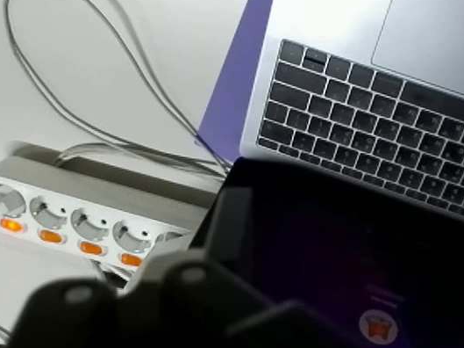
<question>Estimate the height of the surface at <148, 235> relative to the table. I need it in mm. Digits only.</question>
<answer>34</answer>
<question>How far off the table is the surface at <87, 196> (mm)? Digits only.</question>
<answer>33</answer>
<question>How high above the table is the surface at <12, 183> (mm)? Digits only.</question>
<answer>36</answer>
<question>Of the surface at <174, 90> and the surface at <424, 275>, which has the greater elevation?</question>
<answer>surface at <424, 275></answer>
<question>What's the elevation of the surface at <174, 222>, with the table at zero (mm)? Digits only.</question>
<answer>38</answer>
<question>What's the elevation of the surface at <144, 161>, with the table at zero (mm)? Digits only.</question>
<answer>0</answer>
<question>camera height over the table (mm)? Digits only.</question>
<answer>464</answer>
